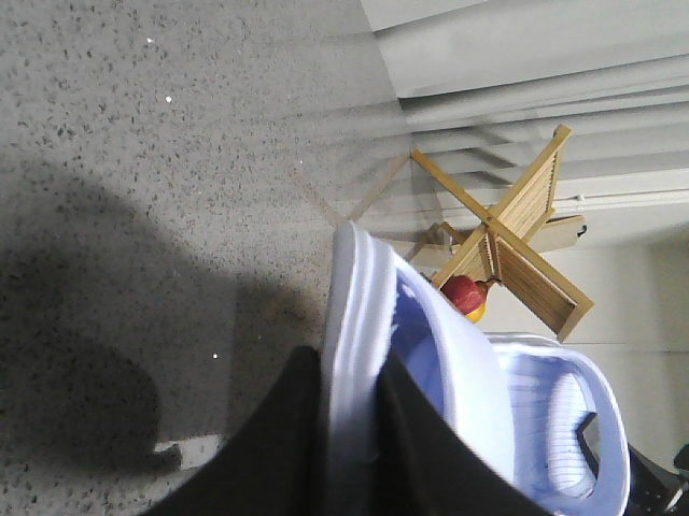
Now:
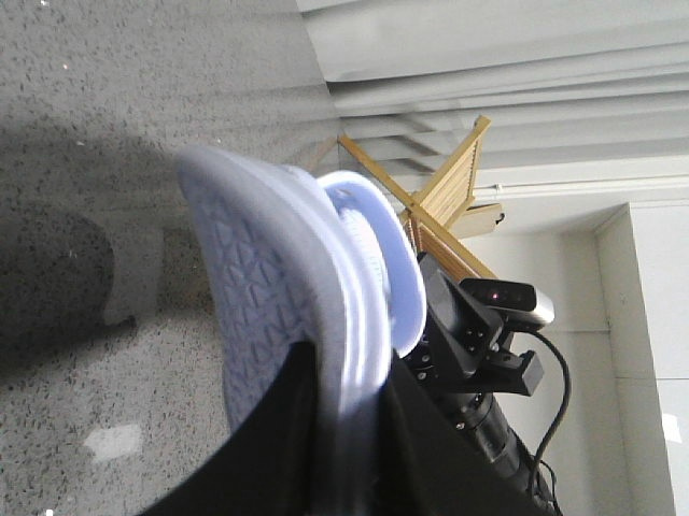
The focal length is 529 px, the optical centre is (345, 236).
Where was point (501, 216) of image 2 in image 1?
[583, 228]
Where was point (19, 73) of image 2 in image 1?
[131, 107]
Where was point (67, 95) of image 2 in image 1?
[170, 125]
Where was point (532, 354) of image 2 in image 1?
moved
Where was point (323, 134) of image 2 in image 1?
[396, 150]
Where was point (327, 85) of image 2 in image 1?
[399, 101]
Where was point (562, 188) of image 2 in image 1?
[651, 198]
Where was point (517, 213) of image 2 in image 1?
[601, 225]
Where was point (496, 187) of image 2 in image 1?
[578, 198]
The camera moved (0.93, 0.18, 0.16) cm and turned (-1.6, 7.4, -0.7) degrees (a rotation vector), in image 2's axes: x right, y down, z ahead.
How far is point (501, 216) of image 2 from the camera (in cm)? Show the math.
Same point in image 1: (583, 228)
Lens distortion: small
Corrected for the turn = (583, 228) rotated by (1.6, -7.4, 0.7) degrees = (505, 216)
Shift in x = 505 - 501 = 4 px, too small to triangulate
Depth by eye: about 175.6 cm
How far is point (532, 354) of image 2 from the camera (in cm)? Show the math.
Same point in image 1: it moved, so can't triangulate
Depth by eye: about 35.0 cm
